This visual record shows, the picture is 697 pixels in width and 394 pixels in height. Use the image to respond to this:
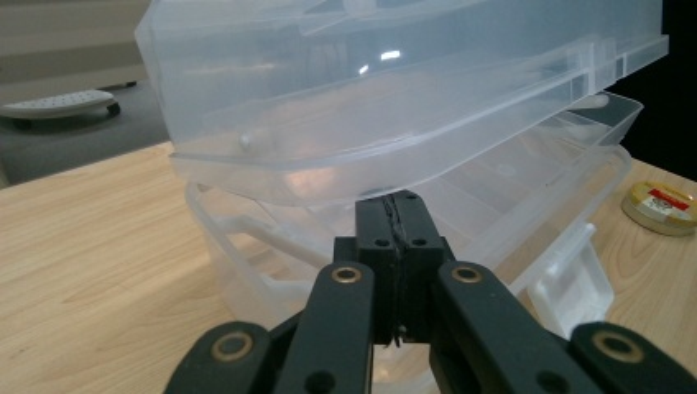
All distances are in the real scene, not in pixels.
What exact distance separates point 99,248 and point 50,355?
0.09 m

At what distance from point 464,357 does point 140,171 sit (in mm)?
414

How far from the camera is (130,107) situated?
168.5cm

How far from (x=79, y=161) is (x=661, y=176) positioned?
166.9cm

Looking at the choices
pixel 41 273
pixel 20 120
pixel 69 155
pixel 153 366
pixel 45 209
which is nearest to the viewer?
pixel 153 366

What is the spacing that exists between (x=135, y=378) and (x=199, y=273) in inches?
3.40

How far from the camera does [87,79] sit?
1.12 metres

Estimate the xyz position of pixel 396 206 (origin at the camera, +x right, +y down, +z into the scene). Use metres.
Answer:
(0.013, 0.002, 0.099)

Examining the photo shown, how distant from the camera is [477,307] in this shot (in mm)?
63

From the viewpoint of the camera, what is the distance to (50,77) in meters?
1.05

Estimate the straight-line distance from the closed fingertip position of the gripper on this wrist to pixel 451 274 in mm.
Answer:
43

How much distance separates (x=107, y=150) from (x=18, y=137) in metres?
0.38

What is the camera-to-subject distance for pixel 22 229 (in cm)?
31.2

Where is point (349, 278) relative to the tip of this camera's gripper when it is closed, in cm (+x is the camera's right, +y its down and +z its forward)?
(-1.0, 0.9, -4.0)

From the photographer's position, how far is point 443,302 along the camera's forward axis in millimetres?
70

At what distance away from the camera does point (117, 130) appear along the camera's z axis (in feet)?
4.97

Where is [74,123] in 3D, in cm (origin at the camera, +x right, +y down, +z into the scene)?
(-118.8, -31.8, 153.2)

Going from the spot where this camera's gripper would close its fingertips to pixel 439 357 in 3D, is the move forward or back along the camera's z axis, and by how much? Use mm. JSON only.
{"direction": "back", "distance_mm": 41}

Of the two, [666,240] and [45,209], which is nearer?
[45,209]

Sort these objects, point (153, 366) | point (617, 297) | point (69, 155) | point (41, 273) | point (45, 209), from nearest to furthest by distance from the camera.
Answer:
point (153, 366), point (41, 273), point (617, 297), point (45, 209), point (69, 155)

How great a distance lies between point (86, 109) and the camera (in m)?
1.51

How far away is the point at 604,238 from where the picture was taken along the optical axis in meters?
0.37

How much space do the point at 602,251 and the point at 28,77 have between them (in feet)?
4.63

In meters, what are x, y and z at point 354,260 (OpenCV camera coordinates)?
(0.001, 0.015, 0.087)

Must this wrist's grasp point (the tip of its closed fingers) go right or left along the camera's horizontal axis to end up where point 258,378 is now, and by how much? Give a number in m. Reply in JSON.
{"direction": "left", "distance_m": 0.023}

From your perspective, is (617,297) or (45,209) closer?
(617,297)

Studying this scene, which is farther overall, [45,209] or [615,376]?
[45,209]
